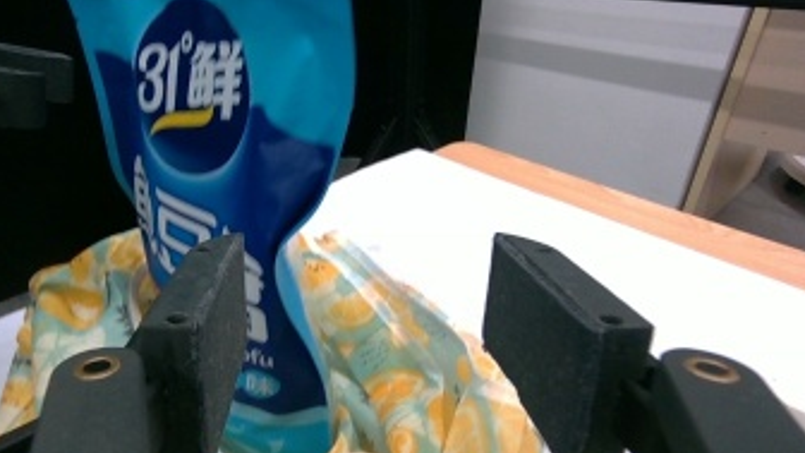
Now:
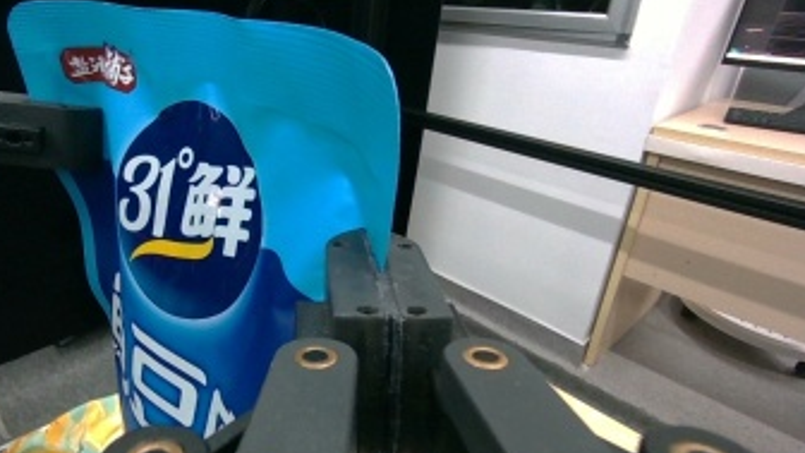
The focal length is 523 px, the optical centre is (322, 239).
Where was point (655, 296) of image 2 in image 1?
[757, 163]
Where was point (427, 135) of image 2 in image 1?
[486, 3]
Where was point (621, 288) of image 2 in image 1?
[719, 155]
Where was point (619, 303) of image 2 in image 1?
[714, 175]
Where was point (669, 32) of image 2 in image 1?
out of view
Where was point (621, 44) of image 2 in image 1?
out of view
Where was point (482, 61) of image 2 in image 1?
out of view
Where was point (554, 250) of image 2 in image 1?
[638, 120]
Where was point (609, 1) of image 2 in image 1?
out of view
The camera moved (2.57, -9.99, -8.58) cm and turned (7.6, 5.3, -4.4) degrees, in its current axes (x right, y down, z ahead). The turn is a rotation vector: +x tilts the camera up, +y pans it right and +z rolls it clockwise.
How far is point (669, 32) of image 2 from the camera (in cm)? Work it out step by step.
In image 1: out of view, so can't triangulate
Estimated depth ≈ 118.5 cm
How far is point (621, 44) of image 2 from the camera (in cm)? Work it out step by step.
In image 1: out of view, so can't triangulate
Estimated depth ≈ 126.2 cm
